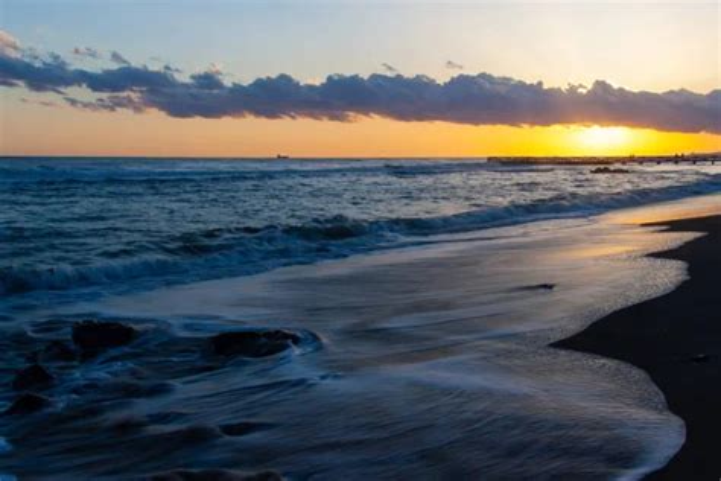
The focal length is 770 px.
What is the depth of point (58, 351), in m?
6.738
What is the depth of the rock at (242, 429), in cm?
473.0
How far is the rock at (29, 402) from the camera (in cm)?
528.5
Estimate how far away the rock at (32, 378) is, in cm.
591.4
